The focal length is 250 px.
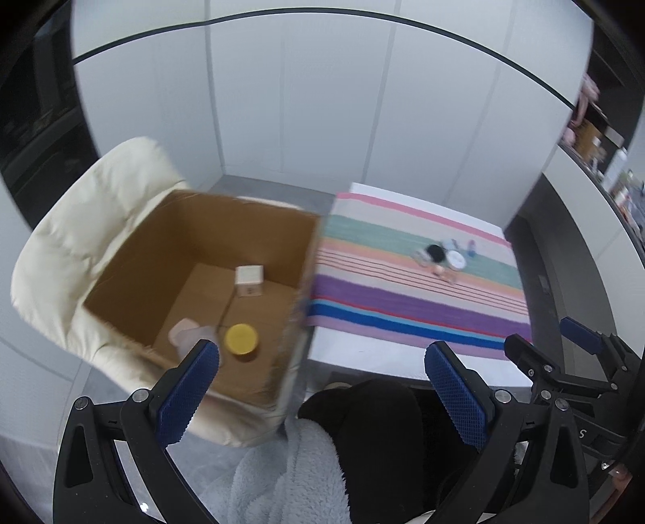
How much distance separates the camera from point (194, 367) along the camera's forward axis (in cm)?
8.4

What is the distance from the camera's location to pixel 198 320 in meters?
0.464

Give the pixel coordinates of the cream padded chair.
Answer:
(81, 238)

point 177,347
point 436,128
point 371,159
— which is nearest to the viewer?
point 177,347

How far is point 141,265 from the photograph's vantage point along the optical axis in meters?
0.354

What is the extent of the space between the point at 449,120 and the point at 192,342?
1.225 meters

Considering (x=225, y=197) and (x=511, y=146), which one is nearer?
(x=225, y=197)

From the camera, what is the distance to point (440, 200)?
1.200 meters

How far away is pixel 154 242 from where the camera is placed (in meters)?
0.379

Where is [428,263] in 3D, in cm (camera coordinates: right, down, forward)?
(26.0, -2.5, 56.2)

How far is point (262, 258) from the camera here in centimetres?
48.7

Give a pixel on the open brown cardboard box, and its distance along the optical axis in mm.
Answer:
(201, 277), 526 mm

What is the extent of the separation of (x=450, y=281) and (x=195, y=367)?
1.881ft

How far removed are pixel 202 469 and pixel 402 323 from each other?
2.645 feet

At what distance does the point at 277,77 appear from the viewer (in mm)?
889

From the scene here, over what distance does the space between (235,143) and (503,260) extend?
143.6cm

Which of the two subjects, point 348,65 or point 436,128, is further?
point 436,128

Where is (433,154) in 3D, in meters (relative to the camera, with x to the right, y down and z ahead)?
(0.541, -0.571, 1.008)

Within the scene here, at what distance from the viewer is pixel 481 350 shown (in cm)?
43.7
